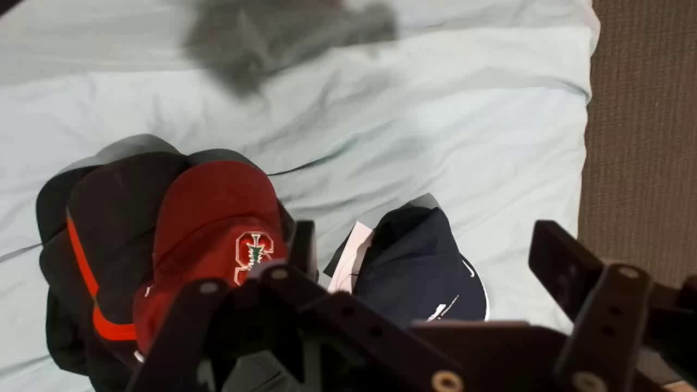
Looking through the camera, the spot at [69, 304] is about 16.9 in away.
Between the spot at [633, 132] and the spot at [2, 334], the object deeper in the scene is the spot at [633, 132].
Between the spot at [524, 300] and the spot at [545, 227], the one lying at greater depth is the spot at [524, 300].
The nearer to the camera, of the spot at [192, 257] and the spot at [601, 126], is the spot at [192, 257].
